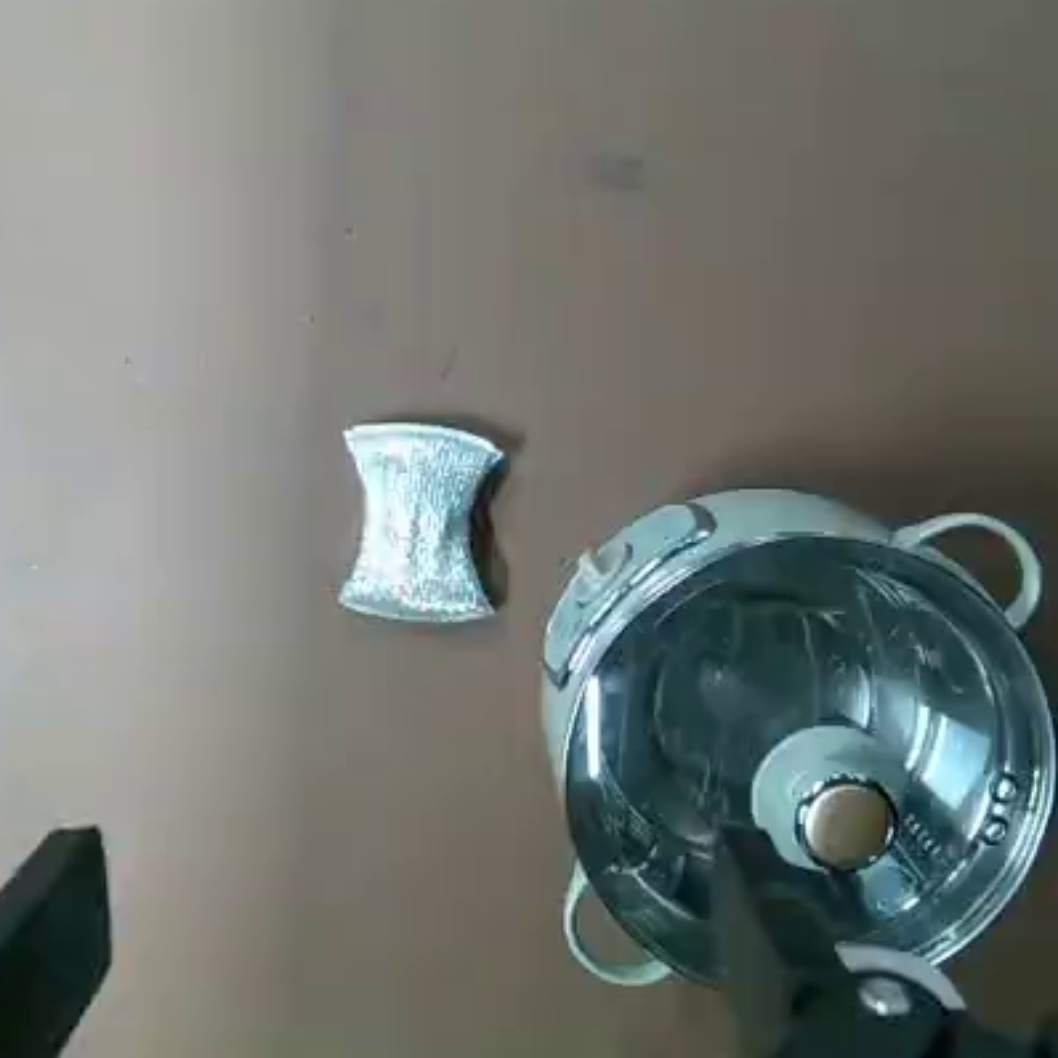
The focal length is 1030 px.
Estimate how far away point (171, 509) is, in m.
0.63
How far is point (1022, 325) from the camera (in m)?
0.61
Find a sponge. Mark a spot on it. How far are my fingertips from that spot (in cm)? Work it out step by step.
Where the fingertips would meet: pixel (420, 838), depth ≈ 15.6 cm
Sponge: pixel (421, 527), depth ≈ 62.1 cm
Forward = object depth − fingertip depth = 62.1 − 15.6 = 46.5 cm
Right of the fingertips ≈ -2.5 cm
Down from the fingertips ≈ -2.5 cm
Straight-line distance = √(forward² + right² + down²) = √(46.5² + (-2.5)² + (-2.5)²) = 46.6 cm
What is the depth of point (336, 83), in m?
0.60
